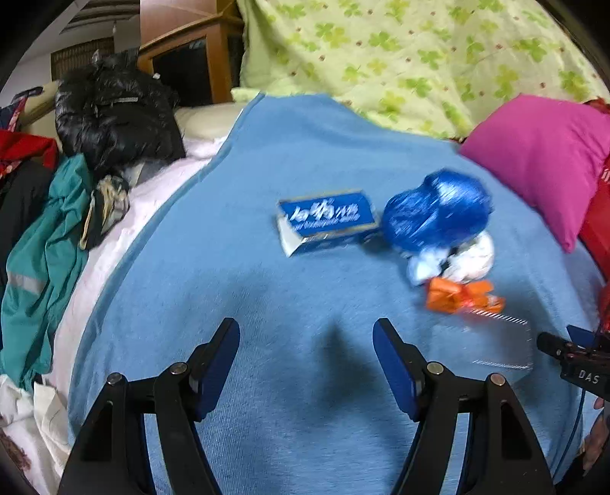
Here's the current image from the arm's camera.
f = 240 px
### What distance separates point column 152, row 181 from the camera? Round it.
40 centimetres

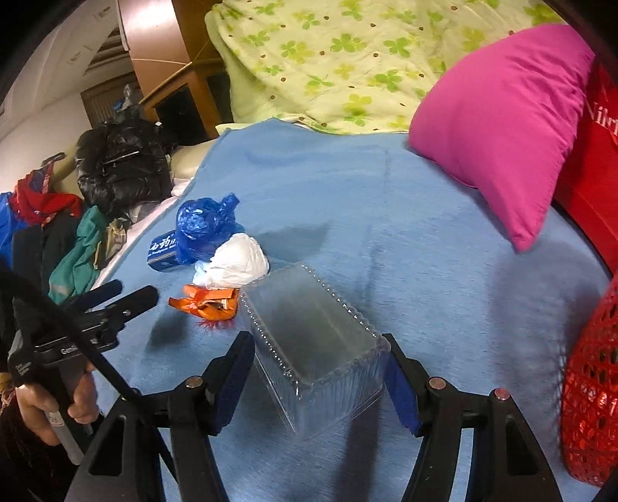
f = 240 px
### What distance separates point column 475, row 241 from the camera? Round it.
21 centimetres

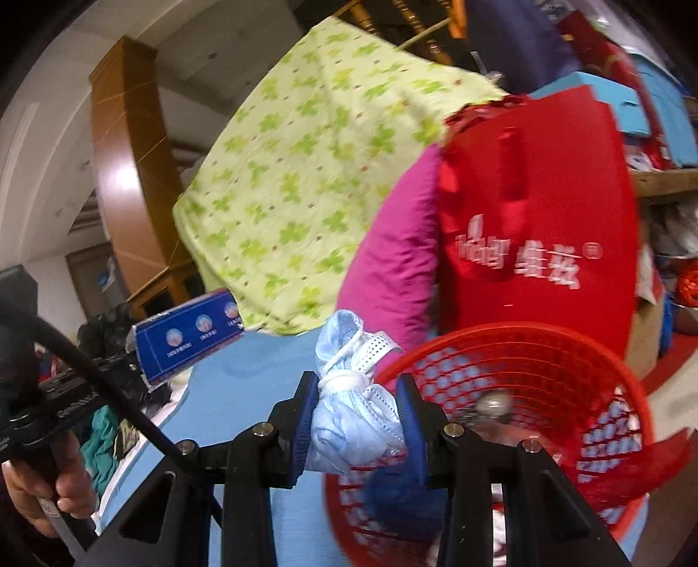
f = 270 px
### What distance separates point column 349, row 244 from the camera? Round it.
102 centimetres

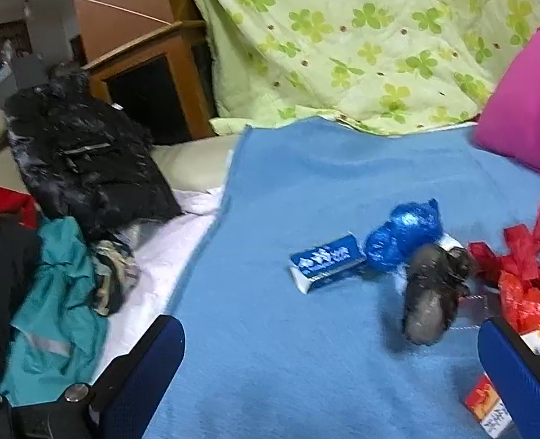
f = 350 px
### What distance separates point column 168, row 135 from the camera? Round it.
111 centimetres

